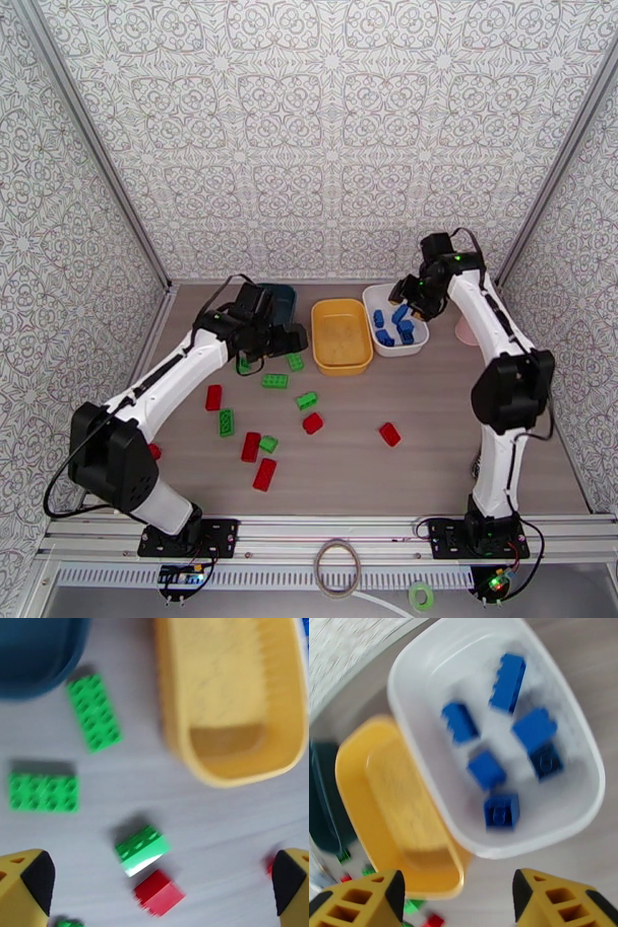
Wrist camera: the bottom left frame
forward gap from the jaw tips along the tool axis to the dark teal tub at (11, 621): 182 millimetres
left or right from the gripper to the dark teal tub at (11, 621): left
